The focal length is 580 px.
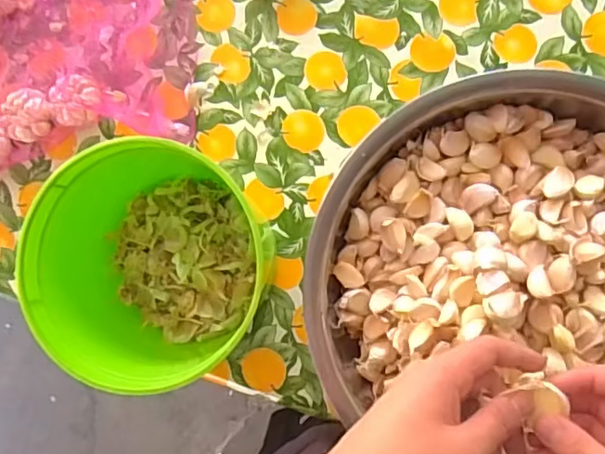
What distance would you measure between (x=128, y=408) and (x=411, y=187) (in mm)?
1092

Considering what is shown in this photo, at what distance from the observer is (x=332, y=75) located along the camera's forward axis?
0.638 m

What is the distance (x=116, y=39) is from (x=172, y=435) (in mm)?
1015

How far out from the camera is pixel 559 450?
37.1 cm

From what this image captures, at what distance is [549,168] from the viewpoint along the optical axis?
1.694ft

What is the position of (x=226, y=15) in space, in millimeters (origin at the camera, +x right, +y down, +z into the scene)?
(-86, -243, 656)

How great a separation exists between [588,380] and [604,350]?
0.129m

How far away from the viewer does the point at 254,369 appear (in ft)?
2.105

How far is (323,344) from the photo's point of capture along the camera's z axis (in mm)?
517

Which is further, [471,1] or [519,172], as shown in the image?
[471,1]

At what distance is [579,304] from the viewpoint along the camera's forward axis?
0.503 m

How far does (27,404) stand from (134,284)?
96.1cm

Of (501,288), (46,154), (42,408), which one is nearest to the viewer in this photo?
(501,288)

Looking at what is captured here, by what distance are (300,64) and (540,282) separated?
34.3cm

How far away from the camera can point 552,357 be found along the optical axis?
497mm

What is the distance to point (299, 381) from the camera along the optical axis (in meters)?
0.634

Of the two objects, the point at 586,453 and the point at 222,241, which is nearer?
the point at 586,453

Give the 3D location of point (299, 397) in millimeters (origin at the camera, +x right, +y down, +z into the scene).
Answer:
(-2, 181, 633)

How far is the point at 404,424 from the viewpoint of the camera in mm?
363

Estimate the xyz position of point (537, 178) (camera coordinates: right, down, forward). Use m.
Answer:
(0.213, -0.044, 0.514)

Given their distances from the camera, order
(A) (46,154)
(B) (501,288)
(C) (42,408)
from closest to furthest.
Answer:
(B) (501,288)
(A) (46,154)
(C) (42,408)

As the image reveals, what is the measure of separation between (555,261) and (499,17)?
278 millimetres

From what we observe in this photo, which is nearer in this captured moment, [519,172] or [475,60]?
[519,172]
